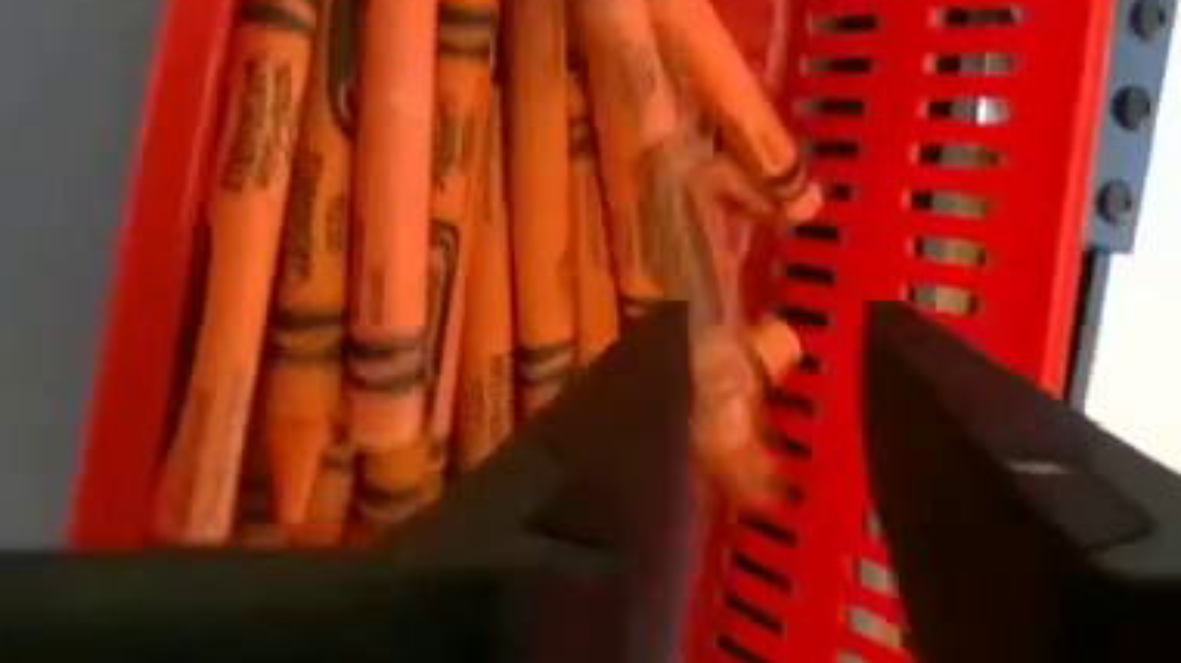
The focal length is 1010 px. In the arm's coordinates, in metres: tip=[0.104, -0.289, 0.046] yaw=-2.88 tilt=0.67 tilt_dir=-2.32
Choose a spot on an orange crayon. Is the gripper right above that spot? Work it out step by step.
Orange crayon: pixel (485, 345)
Where the gripper would land: (616, 313)
Error right in the picture ~ -0.018 m
Error up in the picture ~ -0.002 m
Picture right, in the arm's axes = (cos(yaw), sin(yaw)) = (cos(-2.88), sin(-2.88)) = (-0.966, -0.259)
Picture up, in the arm's axes = (-sin(yaw), cos(yaw)) = (0.259, -0.966)
Move = error right * picture right + error up * picture up = -0.018 * (-0.966, -0.259) + (-0.002) * (0.259, -0.966) = (0.017, 0.007) m
Goal = tip + move = (0.104, -0.289) + (0.017, 0.007) = (0.121, -0.282) m
Length of the move = sqrt(0.017**2 + 0.007**2) = 0.018 m
Lined up (within 0.02 m)? 0.018 < 0.02, so yes
